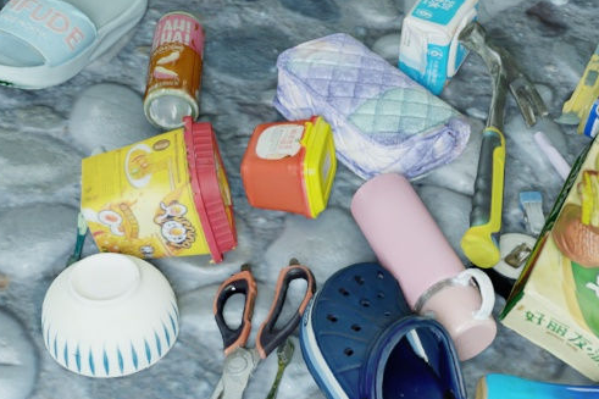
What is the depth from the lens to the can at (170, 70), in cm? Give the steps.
Edge pixels: (179, 11), (169, 129)
Actual span parallel to the image plane ≈ 12.8 cm
Apparent span = √((179 − 169)² + (129 − 11)²) = 118 px
Focal length ≈ 1120 px
Distance = focal length × actual span ÷ apparent span = 1120 × 12.8 ÷ 118 = 121.5 cm
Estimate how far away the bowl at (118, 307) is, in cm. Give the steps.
Edge pixels: (40, 314), (179, 314)
Actual span parallel to the image plane ≈ 12.0 cm
Apparent span = 179 − 40 = 139 px
Distance = focal length × actual span ÷ apparent span = 1120 × 12.0 ÷ 139 = 96.7 cm
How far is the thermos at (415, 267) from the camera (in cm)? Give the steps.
Edge pixels: (360, 186), (490, 344)
Actual span parallel to the image plane ≈ 18.9 cm
Apparent span = √((490 − 360)² + (344 − 186)²) = 205 px
Distance = focal length × actual span ÷ apparent span = 1120 × 18.9 ÷ 205 = 103.3 cm
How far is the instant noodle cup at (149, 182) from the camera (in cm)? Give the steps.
Edge pixels: (80, 196), (231, 196)
Actual span parallel to the image plane ≈ 14.1 cm
Apparent span = 231 − 80 = 151 px
Distance = focal length × actual span ÷ apparent span = 1120 × 14.1 ÷ 151 = 104.6 cm
